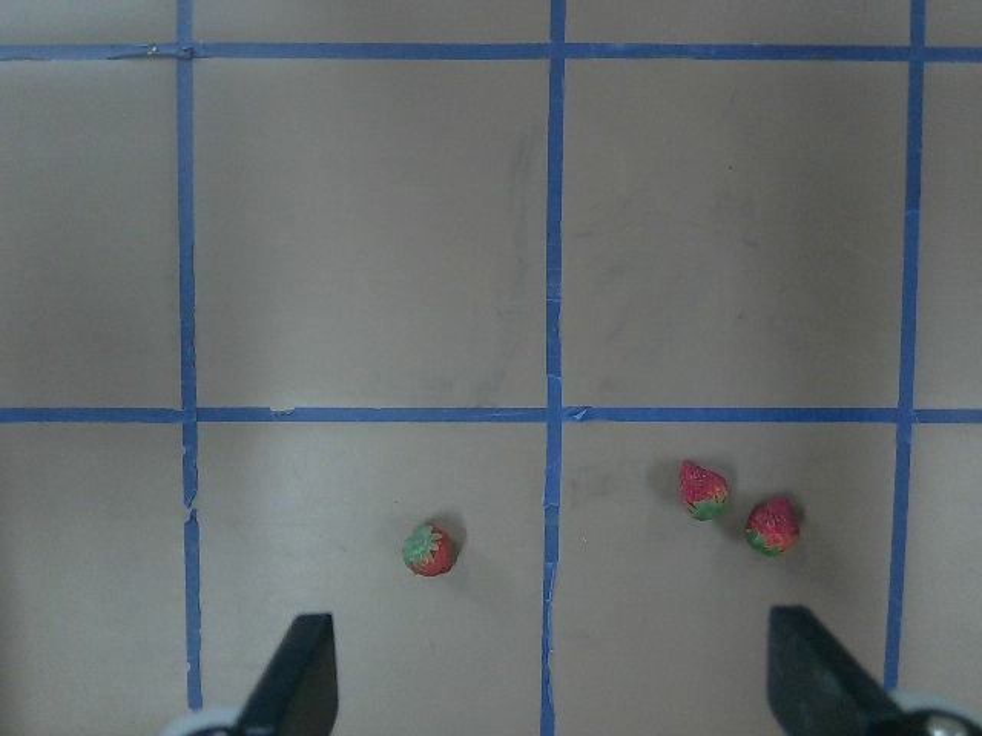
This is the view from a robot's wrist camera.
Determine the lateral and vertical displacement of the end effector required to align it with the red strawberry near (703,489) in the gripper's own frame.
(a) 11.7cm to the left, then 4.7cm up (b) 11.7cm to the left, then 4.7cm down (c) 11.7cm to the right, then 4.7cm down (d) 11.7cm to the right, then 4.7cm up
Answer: (c) 11.7cm to the right, then 4.7cm down
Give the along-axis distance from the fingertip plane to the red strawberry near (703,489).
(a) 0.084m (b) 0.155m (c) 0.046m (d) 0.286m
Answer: (d) 0.286m
